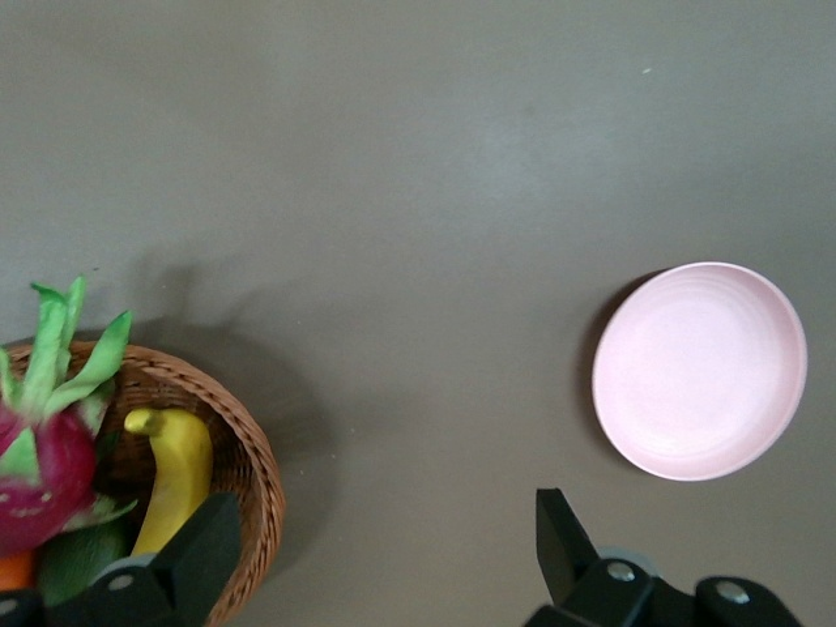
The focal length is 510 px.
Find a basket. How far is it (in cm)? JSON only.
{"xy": [154, 379], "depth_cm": 38.1}
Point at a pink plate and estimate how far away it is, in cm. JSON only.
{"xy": [700, 369], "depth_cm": 45.6}
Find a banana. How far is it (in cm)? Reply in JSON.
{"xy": [178, 434], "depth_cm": 36.3}
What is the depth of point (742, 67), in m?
0.429
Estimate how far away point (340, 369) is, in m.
0.432
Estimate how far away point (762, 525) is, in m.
0.491
